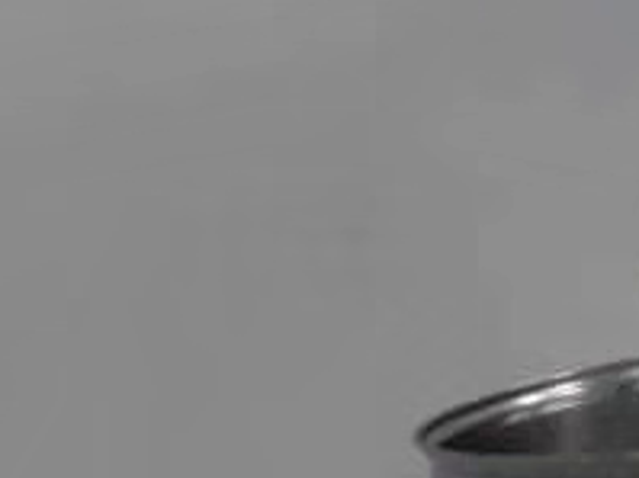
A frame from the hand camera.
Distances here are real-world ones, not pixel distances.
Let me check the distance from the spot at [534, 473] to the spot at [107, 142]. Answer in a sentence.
They're about 41.1 centimeters apart.
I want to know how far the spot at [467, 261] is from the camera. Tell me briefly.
Roughly 75.0 centimeters from the viewpoint.
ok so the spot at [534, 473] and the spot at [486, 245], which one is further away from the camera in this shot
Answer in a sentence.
The spot at [486, 245] is further.
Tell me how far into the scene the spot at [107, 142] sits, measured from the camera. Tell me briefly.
Estimated at 70.3 centimeters.
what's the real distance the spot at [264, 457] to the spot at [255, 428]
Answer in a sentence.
It comes to 2.1 centimeters.
